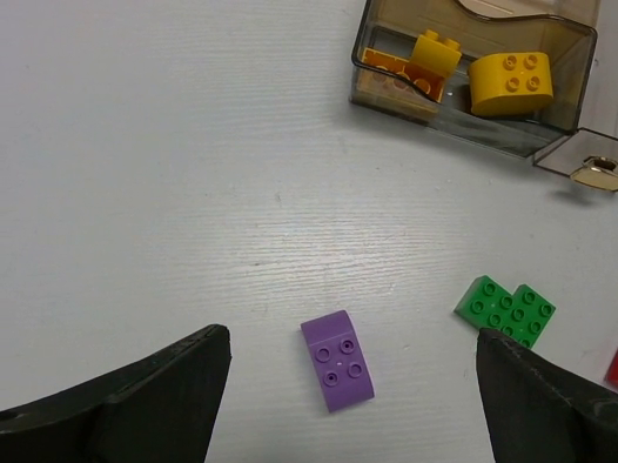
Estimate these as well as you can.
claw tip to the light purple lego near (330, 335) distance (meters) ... 0.145
